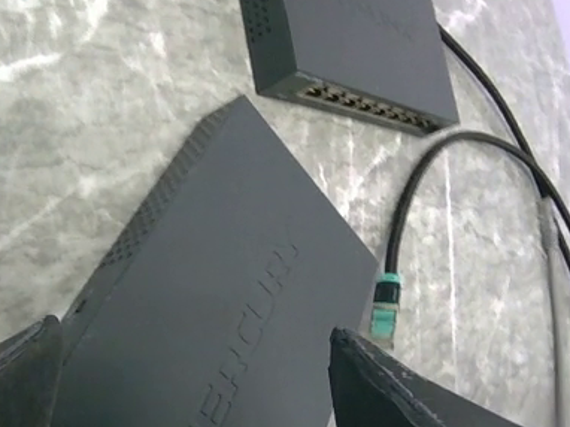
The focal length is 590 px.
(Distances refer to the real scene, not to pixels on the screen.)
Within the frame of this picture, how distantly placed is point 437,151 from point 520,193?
0.15m

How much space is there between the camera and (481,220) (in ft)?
1.41

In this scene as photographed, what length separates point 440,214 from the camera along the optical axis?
0.39m

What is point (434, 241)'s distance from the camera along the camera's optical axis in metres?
0.37

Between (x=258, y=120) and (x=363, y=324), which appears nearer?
(x=258, y=120)

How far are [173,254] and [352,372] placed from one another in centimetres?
7.7

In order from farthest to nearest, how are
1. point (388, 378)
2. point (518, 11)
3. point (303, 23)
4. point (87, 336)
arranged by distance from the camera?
point (518, 11) → point (303, 23) → point (87, 336) → point (388, 378)

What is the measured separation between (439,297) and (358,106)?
12.4cm

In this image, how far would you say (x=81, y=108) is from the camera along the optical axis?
20.0 cm

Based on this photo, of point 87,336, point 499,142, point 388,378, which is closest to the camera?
point 388,378

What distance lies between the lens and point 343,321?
23.7cm

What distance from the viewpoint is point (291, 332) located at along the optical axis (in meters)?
0.21

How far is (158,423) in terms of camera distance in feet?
0.52

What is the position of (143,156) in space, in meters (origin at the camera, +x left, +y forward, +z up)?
(0.052, 0.215, 0.021)

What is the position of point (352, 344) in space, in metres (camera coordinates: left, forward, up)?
(-0.015, 0.131, -0.029)

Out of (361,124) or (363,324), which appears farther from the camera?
(361,124)

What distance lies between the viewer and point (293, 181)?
238mm

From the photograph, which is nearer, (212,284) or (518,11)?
(212,284)

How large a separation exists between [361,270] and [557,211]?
0.38 meters

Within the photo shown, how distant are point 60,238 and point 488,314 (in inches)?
12.08

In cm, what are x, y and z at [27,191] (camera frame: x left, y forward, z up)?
(8.0, 17.6, 0.7)

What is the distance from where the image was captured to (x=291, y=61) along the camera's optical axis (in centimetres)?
26.2

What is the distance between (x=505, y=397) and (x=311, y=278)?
0.741 feet
